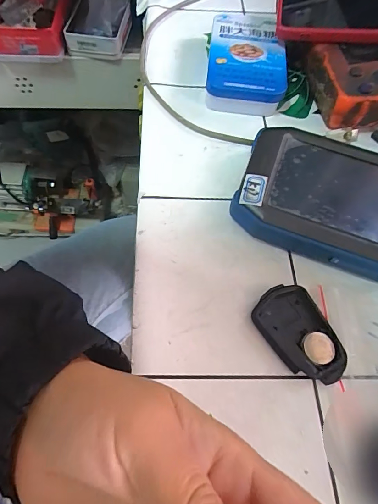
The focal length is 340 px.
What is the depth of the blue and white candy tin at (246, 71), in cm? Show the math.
Edge pixels: (246, 14), (246, 115)
Real size ≈ 9.0 cm
Size in the image = 115 - 14 = 101 px
Depth = focal length × real size / size in the image = 340 × 9.0 / 101 = 30.3 cm
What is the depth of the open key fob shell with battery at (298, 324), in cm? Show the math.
Edge pixels: (268, 290), (334, 383)
Real size ≈ 6.8 cm
Size in the image = √((334 - 268)² + (383 - 290)²) = 114 px
Depth = focal length × real size / size in the image = 340 × 6.8 / 114 = 20.3 cm
